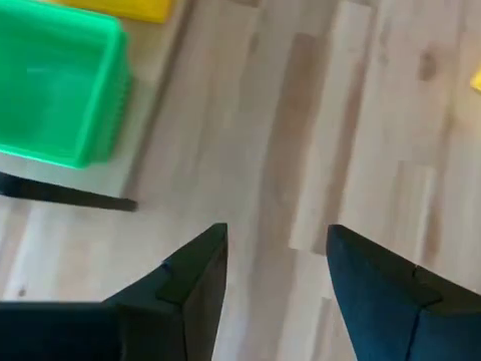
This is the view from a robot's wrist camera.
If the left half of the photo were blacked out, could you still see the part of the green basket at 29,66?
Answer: no
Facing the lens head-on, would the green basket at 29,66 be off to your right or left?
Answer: right
